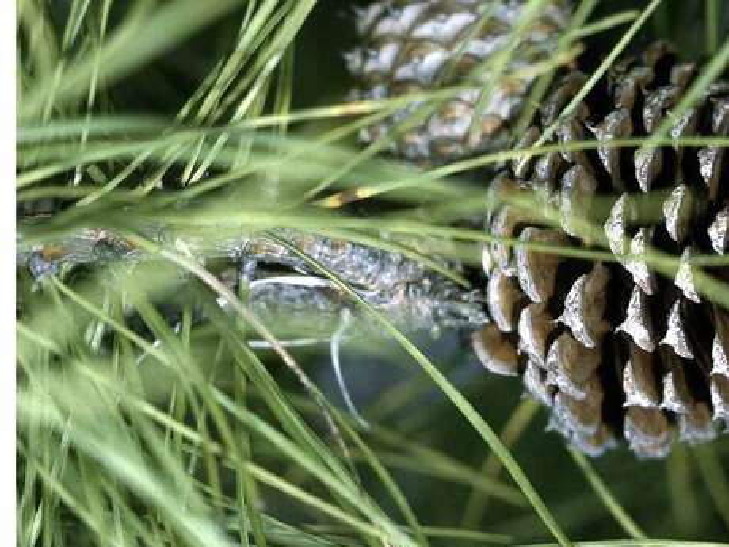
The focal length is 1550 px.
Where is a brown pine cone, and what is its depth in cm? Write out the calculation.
Pixel: (645, 313)
Endpoints: (601, 452), (715, 84)
Size in pixels = sqrt((715 - 601)^2 + (452 - 84)^2) = 385 px
Actual size ≈ 7.8 cm
Distance = focal length * actual size / size in pixels = 1550 * 7.8 / 385 = 31.4 cm
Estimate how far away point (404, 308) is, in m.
0.334
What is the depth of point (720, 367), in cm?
30.7
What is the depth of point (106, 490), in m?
0.290
